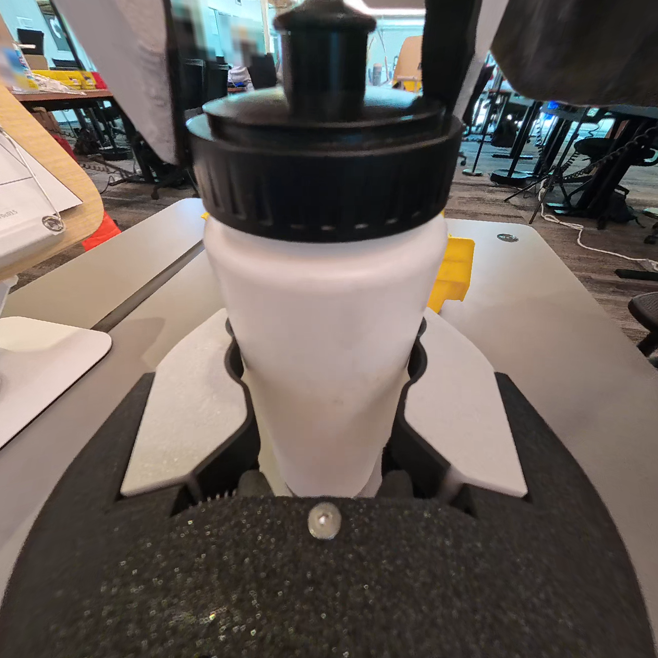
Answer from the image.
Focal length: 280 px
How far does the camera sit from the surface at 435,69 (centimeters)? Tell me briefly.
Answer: The depth of the surface at 435,69 is 7.1 cm.
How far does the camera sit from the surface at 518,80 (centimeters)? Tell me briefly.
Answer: The depth of the surface at 518,80 is 17.2 cm.
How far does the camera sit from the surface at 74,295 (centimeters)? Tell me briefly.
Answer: The depth of the surface at 74,295 is 35.9 cm.
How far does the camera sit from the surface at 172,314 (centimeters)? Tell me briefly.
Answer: The depth of the surface at 172,314 is 33.4 cm.
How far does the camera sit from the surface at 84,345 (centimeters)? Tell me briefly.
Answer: The depth of the surface at 84,345 is 28.8 cm.
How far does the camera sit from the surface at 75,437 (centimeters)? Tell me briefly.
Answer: The depth of the surface at 75,437 is 22.0 cm.
